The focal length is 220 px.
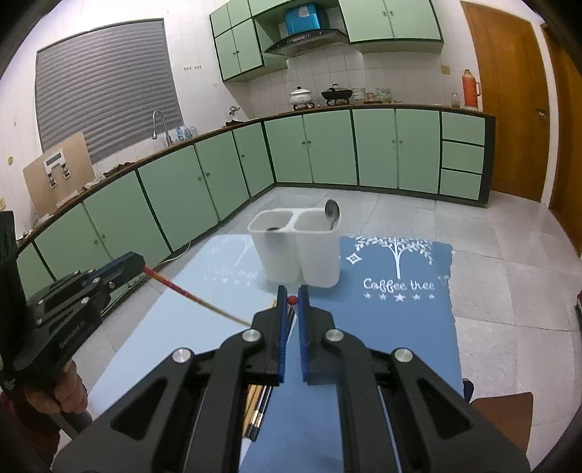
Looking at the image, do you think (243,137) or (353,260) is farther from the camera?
(243,137)

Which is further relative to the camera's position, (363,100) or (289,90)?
(289,90)

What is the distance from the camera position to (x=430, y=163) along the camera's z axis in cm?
145.9

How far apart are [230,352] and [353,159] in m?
1.99

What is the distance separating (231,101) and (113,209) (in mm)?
1964

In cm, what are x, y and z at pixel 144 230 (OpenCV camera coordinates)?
(-102.8, -5.6, 131.2)

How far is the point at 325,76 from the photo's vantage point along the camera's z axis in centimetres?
193.4

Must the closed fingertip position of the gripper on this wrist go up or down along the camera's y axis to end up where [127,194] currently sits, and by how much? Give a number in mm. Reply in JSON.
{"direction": "up", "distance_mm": 327}

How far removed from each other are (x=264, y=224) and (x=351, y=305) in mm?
209

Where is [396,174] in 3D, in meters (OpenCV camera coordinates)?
(0.881, -0.540, 1.684)

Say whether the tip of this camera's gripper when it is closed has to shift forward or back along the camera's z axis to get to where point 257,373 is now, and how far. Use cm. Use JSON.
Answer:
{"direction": "back", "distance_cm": 6.6}

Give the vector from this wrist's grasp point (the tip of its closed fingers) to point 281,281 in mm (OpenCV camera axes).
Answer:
(-21, 46, 293)

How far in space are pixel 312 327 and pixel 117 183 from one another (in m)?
1.56

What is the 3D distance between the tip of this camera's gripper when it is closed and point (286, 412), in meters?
0.20

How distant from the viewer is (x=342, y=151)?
1841 millimetres

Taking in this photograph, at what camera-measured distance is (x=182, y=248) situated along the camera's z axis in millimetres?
1627

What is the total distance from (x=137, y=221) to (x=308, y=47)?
7.341 ft

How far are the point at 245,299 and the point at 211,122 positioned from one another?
2391 mm

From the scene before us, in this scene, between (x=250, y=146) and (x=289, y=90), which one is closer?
(x=250, y=146)

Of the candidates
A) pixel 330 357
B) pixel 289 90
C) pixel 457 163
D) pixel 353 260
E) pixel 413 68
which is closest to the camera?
pixel 330 357

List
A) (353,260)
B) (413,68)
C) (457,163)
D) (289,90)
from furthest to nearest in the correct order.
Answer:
(289,90) > (413,68) > (457,163) > (353,260)

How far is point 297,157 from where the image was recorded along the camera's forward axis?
6.967 feet

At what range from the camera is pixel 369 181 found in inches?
73.23

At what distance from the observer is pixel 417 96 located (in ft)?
5.14

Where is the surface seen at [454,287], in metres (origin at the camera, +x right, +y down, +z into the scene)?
(0.805, 0.244, 0.874)

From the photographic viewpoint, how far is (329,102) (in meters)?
1.90

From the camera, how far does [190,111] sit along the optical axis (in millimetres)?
1906
